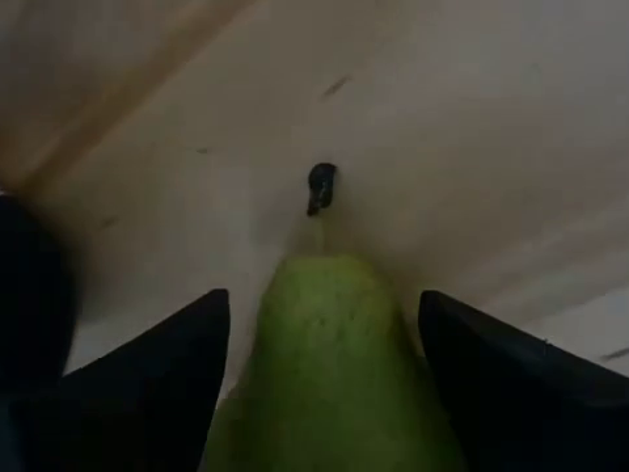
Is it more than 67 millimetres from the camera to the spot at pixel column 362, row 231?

Yes

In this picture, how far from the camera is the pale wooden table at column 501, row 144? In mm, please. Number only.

102

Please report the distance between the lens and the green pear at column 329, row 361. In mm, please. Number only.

91

